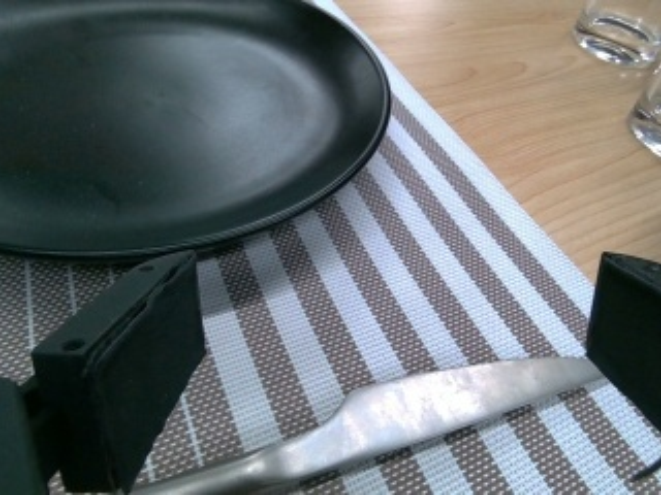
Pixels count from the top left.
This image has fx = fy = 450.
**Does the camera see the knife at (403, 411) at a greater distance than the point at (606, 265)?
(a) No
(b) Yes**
b

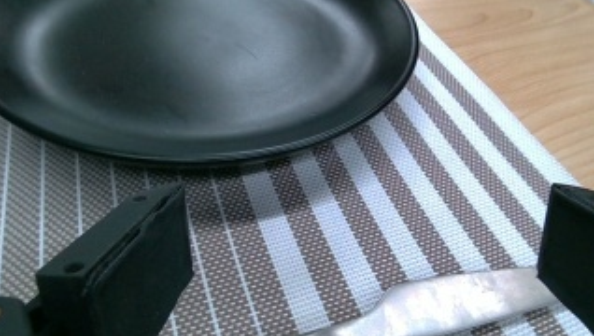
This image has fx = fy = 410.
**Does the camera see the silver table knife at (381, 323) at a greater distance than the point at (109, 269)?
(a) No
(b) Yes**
b

